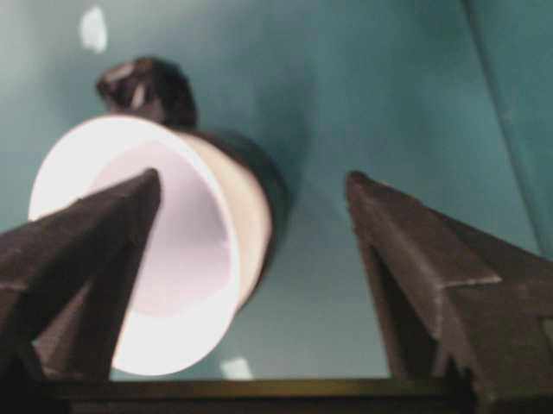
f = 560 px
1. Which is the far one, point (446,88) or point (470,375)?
point (446,88)
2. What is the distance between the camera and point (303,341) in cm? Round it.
27
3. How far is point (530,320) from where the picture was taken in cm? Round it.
8
